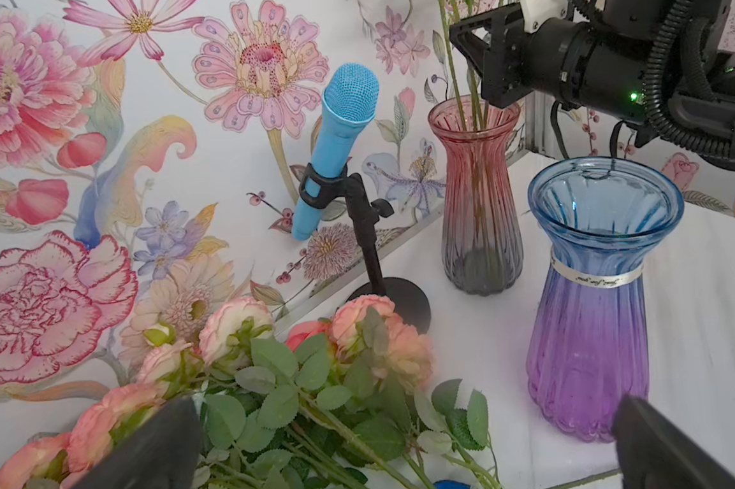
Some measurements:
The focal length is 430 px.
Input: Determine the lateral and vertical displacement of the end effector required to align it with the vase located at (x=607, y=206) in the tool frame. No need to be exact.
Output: Go 15 cm right and 8 cm down.
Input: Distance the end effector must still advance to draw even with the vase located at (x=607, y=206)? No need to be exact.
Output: About 23 cm.
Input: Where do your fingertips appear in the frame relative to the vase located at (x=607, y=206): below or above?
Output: In the frame, the fingertips are below the vase located at (x=607, y=206).
